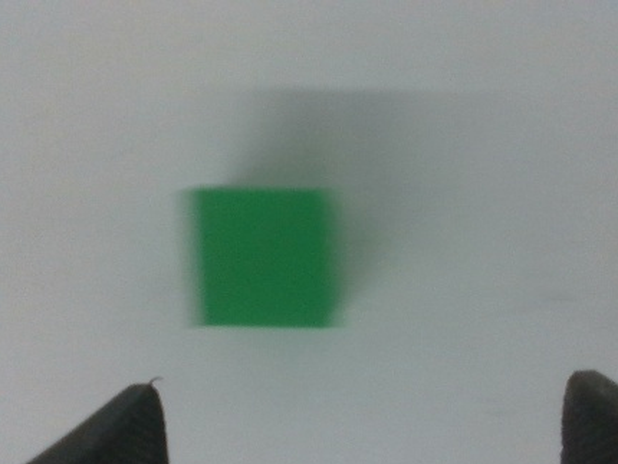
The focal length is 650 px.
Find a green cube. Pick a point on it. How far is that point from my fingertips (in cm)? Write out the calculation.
Where the fingertips would meet: at (364, 428), depth ≈ 11.9 cm
Green cube: at (265, 259), depth ≈ 22.6 cm
Ahead = object depth - fingertip depth = 22.6 - 11.9 = 10.7 cm
Right of the fingertips ≈ -3.1 cm
Down from the fingertips ≈ -3.1 cm
Straight-line distance = √(ahead² + right² + down²) = √(10.7² + (-3.1)² + (-3.1)²) = 11.6 cm
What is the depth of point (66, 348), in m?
0.281
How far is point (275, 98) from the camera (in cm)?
27.6
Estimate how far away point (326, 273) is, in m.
0.226
